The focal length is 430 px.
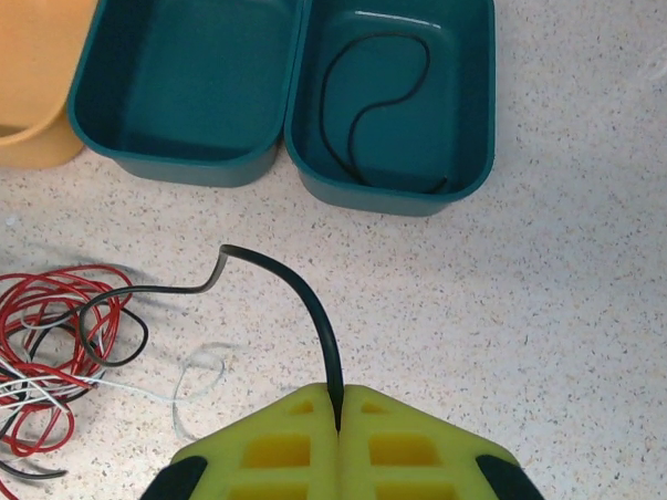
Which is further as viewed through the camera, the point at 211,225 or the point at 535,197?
the point at 535,197

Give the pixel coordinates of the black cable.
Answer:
(299, 288)

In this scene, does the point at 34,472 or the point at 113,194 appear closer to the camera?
the point at 34,472

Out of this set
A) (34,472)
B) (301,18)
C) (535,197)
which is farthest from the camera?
(535,197)

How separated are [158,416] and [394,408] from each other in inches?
11.71

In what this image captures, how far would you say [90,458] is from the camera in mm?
311

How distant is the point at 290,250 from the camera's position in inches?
14.52

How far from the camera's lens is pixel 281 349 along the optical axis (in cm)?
34.4

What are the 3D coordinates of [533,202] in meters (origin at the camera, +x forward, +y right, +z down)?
(0.399, 0.185, -0.043)

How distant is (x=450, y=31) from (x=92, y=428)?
476 mm

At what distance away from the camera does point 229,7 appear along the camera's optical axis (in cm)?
43.6

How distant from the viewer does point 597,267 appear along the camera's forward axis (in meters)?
0.384

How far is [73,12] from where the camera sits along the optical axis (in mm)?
421

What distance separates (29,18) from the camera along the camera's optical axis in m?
0.415

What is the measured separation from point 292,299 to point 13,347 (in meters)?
0.216

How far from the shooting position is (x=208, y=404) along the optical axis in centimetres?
32.8

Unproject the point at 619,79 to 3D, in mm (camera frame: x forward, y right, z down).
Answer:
(449, 301, -180)

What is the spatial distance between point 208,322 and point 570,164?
14.30 inches
